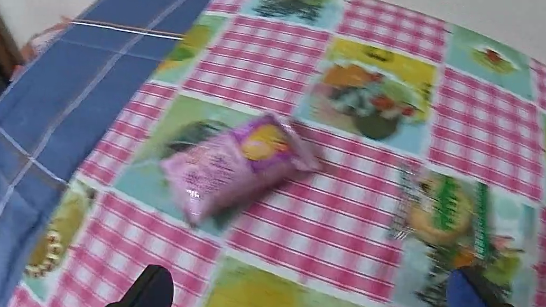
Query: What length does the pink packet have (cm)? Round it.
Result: 10 cm
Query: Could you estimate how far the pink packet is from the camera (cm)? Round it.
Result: 22 cm
